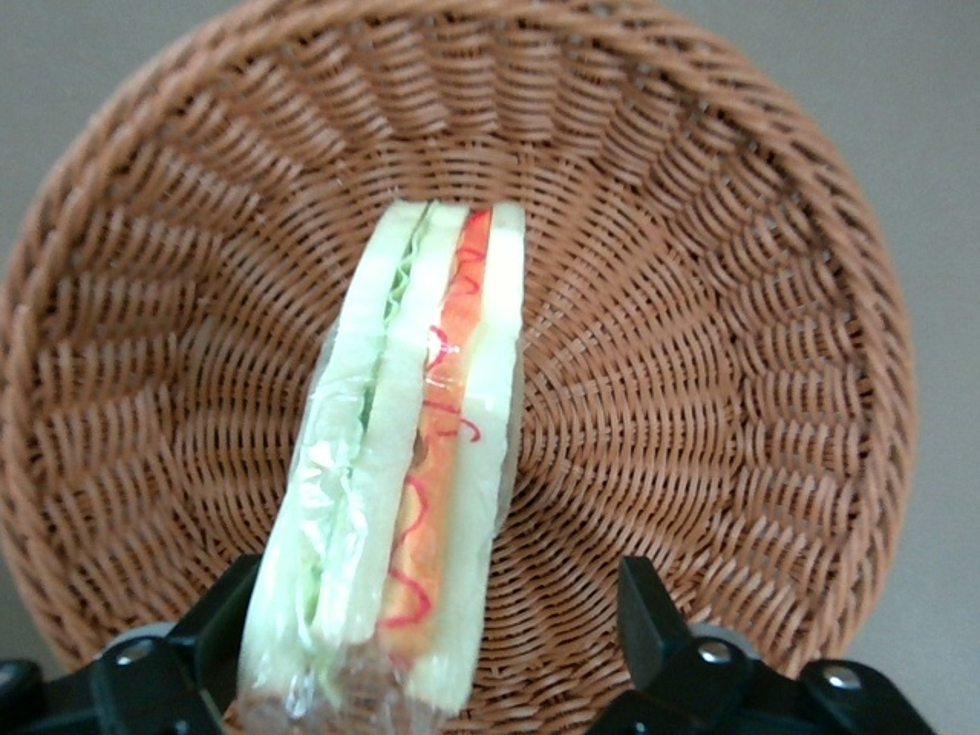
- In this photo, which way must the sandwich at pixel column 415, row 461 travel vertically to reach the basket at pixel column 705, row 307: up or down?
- Up
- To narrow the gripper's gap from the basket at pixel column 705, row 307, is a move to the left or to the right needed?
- Right
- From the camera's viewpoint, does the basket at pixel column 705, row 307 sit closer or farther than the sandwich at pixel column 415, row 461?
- Farther
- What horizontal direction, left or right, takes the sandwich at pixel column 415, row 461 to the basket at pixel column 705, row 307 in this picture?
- Right
